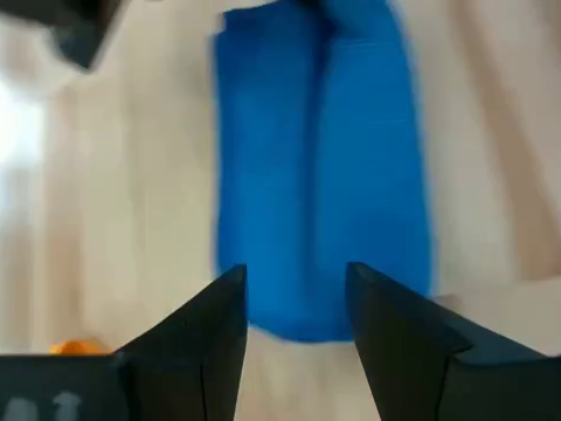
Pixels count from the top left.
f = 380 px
* **camera range to the point at 5,195:** 251 mm
* **camera range to the point at 194,190:** 187 mm
* **3D distance between the point at 5,195 and the point at 156,121:** 138 mm
* **depth to the point at 192,116:** 194 mm
* **the point at 156,121 distance from lens:** 204 mm
